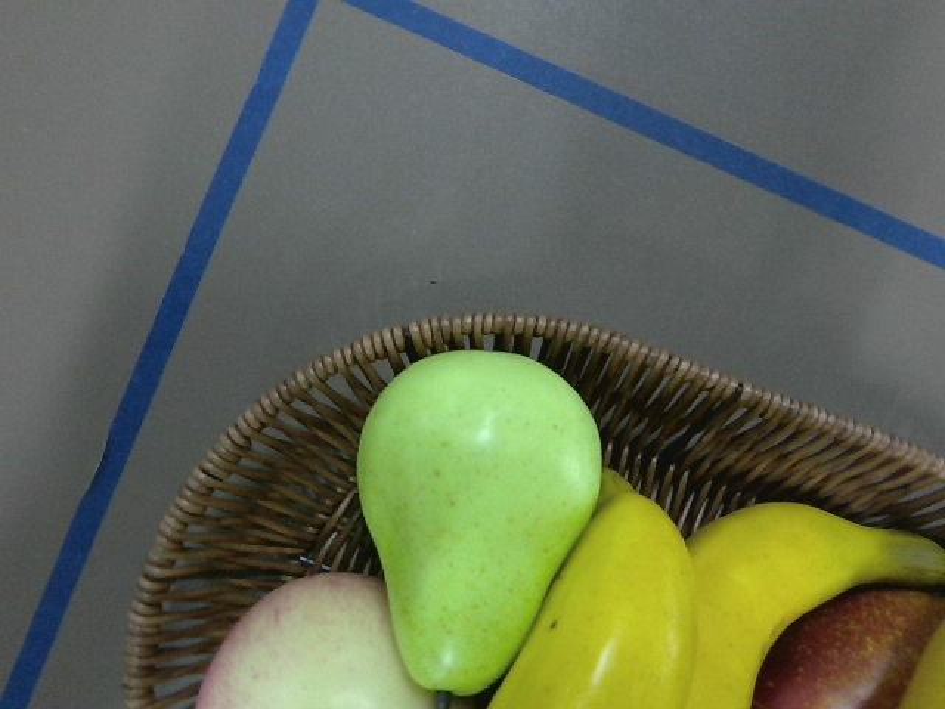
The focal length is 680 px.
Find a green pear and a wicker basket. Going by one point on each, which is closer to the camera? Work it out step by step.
Green pear: pixel (480, 466), depth: about 17.0 cm
Wicker basket: pixel (263, 516), depth: about 22.8 cm
Depths: 17.0 < 22.8
Closer: green pear
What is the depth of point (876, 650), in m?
0.18
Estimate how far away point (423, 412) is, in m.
0.17
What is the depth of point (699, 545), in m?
0.20
